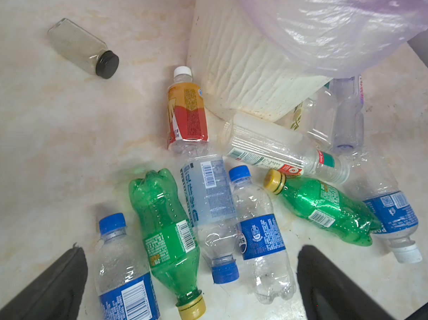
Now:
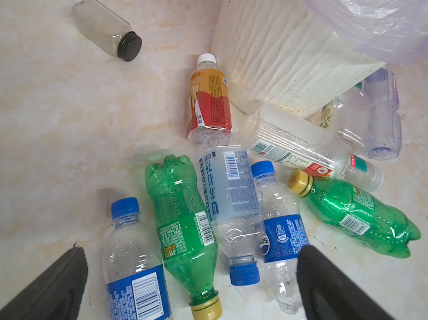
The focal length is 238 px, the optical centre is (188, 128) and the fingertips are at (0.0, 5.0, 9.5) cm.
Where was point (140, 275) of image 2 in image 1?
[129, 285]
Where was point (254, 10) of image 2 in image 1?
[219, 31]
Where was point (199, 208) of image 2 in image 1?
[180, 218]
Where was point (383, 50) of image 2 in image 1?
[330, 69]
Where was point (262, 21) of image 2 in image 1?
[226, 41]
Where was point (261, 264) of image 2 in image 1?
[241, 261]
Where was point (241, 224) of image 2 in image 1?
[219, 228]
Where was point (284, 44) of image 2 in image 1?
[247, 61]
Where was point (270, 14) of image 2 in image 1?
[233, 36]
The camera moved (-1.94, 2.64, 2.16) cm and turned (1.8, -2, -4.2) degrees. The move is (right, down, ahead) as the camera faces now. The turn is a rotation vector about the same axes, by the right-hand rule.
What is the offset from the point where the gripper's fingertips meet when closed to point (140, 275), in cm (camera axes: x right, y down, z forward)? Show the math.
Match in image 1: (129, 285)
Lens distortion: small
Without the rotation = (129, 285) rotated by (-1.8, 2, 4.2) degrees = (125, 290)
Disparity in x = 125 - 140 = -15 px
Pixels from centre = 125 - 188 = -63 px
Depth = (focal length * move right - pixels from centre * move ahead) / disparity = (238 * (-1.94) - (-63) * 2.16) / (-15) = (-461.72 - (-136.08)) / (-15) = -325.64 / (-15) = 21.7 cm
Right of the camera ~ -4.4 cm
Down from the camera ~ 12.6 cm
Offset = (right, down, depth) - fingertips = (-4.4, 12.6, 21.7) - (0.0, 5.0, 9.5) = (-4.4, 7.6, 12.2) cm
Is that point where the fingertips would close? no
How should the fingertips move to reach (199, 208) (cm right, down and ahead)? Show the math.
Match in image 1: (180, 218)
Lens distortion: small
Without the rotation = (180, 218) rotated by (-1.8, 2, 4.2) degrees = (181, 226)
Disparity in x = 181 - 199 = -18 px
Pixels from centre = 181 - 188 = -7 px
Depth = (focal length * move right - pixels from centre * move ahead) / disparity = (238 * (-1.94) - (-7) * 2.16) / (-18) = (-461.72 - (-15.12)) / (-18) = -446.6 / (-18) = 24.8 cm
Right of the camera ~ 1.1 cm
Down from the camera ~ 7.8 cm
Offset = (right, down, depth) - fingertips = (1.1, 7.8, 24.8) - (0.0, 5.0, 9.5) = (1.1, 2.8, 15.3) cm
Is that point where the fingertips would close? no
